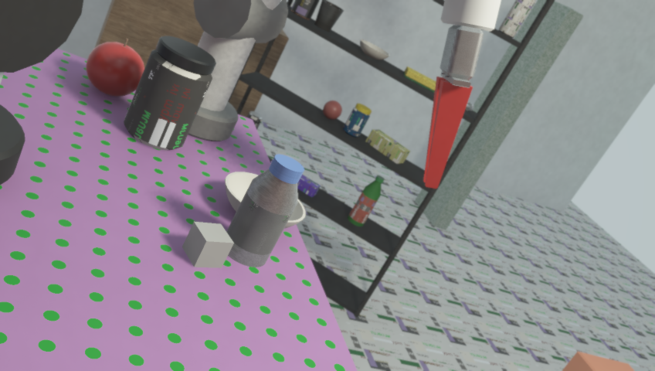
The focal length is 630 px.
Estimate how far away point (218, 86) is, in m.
0.797
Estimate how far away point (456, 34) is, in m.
0.638
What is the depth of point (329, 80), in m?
3.636
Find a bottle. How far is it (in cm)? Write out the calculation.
Location: (265, 212)
Edge pixels: (239, 262), (291, 158)
Size in the image = √((291 - 239)² + (262 - 158)²) = 116 px
Real size ≈ 10.9 cm
Distance from the camera = focal length · real size / size in the image = 630 · 10.9 / 116 = 59.2 cm
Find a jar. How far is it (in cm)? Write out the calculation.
Location: (169, 93)
Edge pixels: (146, 145), (191, 43)
Size in the image = √((191 - 146)² + (145 - 43)²) = 111 px
Real size ≈ 12.7 cm
Distance from the camera = focal length · real size / size in the image = 630 · 12.7 / 111 = 72.1 cm
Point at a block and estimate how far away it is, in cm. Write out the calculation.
Location: (207, 245)
Edge pixels: (197, 266), (218, 223)
Size in the image = √((218 - 197)² + (266 - 223)²) = 48 px
Real size ≈ 4.4 cm
Distance from the camera = focal length · real size / size in the image = 630 · 4.4 / 48 = 57.8 cm
